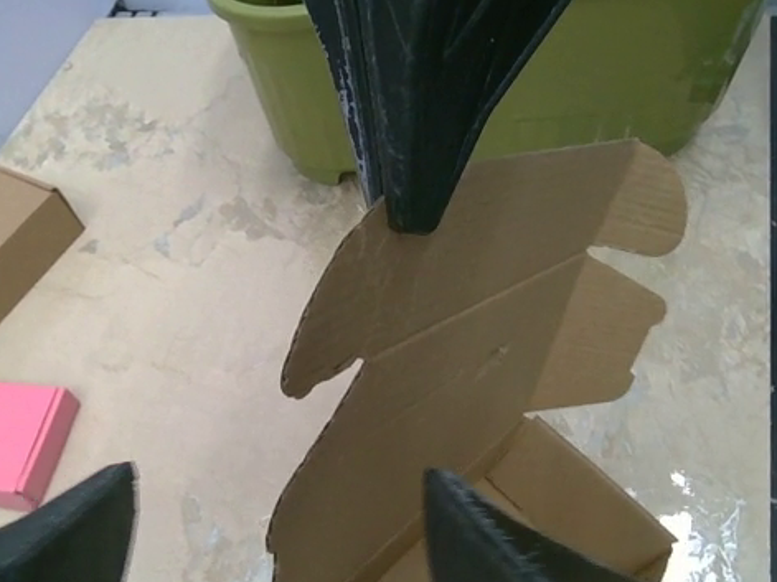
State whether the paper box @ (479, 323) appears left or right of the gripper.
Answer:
right
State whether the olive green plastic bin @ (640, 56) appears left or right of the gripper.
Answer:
right
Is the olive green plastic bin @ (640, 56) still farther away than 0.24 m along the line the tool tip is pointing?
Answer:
Yes
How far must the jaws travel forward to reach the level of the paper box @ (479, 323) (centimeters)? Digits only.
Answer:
6.4
